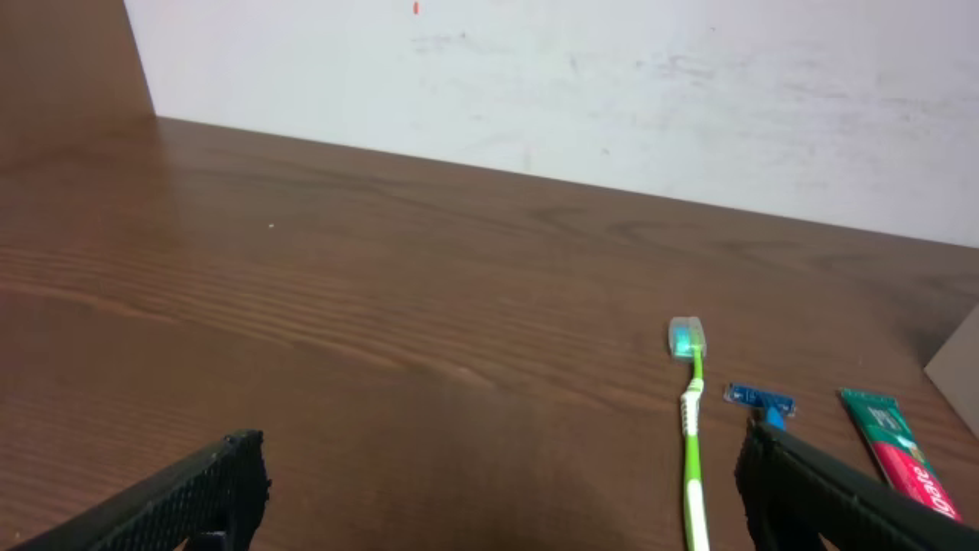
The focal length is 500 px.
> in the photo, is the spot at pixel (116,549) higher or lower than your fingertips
lower
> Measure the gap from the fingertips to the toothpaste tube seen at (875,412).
13.2 in
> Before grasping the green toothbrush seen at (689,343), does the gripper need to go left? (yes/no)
no
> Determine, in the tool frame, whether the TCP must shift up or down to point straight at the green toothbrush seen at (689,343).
down
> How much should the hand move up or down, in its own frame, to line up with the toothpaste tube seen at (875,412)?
5.7 in down
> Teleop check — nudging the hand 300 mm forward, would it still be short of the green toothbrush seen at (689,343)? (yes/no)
no
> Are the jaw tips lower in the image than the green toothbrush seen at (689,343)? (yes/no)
yes
